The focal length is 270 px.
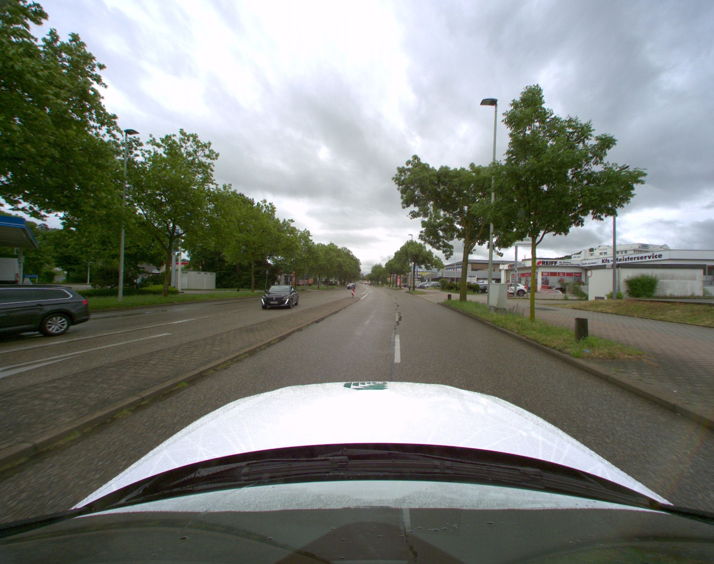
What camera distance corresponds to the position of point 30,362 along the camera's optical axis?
4969 millimetres

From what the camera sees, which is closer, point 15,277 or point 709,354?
point 709,354

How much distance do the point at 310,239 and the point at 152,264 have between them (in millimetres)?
23895

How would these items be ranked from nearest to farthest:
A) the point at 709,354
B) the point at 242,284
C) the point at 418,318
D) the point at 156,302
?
the point at 709,354 < the point at 418,318 < the point at 156,302 < the point at 242,284

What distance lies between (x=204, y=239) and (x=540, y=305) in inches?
930

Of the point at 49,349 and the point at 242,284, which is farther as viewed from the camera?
the point at 242,284

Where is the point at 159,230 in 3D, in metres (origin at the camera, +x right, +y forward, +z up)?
(-15.50, 20.45, 3.75)

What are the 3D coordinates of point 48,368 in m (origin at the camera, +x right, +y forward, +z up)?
(-5.47, 4.66, -1.51)

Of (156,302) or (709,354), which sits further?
(156,302)

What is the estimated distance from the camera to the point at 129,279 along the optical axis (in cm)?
2134

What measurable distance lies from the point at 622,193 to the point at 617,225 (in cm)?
1013

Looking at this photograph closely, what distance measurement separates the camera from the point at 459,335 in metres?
7.71

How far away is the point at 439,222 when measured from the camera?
18.7 meters

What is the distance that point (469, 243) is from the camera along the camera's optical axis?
16.2 meters

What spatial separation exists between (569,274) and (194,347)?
46.4 metres

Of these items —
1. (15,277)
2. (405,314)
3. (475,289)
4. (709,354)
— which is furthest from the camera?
(475,289)

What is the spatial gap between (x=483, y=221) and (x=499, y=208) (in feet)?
2.38

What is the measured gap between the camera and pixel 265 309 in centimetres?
1494

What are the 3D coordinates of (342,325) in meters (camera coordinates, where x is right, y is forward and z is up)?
(-0.68, 9.54, -1.58)

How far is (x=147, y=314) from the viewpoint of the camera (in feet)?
40.8

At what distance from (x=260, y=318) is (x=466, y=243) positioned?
12552mm

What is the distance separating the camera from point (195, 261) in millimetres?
44874

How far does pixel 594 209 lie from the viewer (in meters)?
7.94
